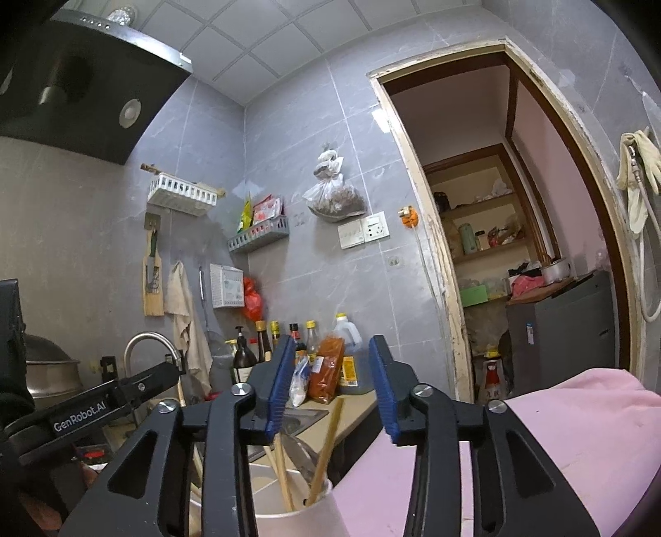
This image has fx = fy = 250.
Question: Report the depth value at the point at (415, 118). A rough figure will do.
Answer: around 1582 mm

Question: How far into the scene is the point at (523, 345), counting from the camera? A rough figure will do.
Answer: around 962 mm

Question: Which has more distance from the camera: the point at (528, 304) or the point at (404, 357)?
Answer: the point at (528, 304)

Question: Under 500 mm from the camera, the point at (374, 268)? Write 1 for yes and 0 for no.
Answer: 0

